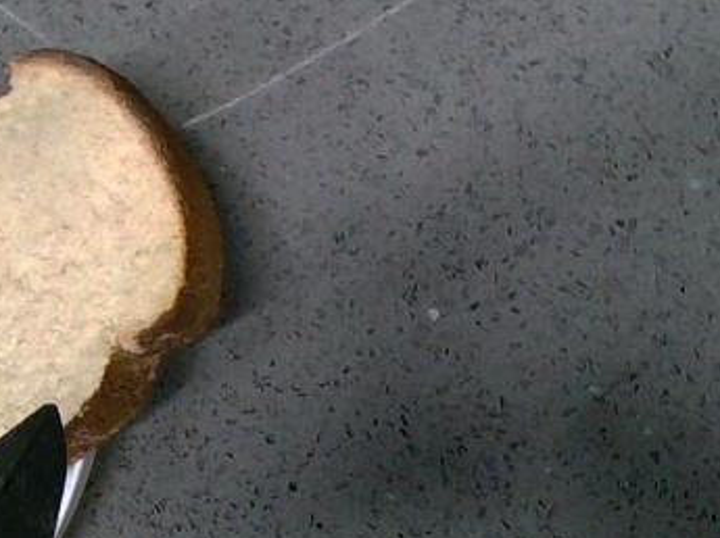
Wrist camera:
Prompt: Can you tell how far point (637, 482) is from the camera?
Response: ~7.6 in

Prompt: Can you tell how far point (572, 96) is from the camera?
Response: ~8.4 in

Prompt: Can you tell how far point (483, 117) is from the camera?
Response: ~8.6 in

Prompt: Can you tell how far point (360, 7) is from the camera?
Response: ~9.1 in

